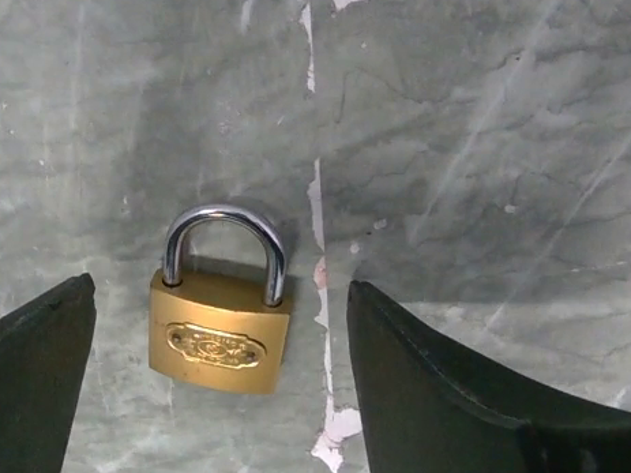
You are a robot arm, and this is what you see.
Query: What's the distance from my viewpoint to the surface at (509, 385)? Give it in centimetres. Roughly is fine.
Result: about 9 centimetres
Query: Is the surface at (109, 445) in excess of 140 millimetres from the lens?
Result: yes
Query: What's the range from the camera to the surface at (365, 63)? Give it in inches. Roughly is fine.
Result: about 5 inches
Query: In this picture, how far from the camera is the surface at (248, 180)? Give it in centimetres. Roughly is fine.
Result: about 14 centimetres
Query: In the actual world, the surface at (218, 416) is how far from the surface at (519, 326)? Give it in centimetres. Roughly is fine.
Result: about 10 centimetres
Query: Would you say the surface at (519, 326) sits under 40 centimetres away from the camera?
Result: yes
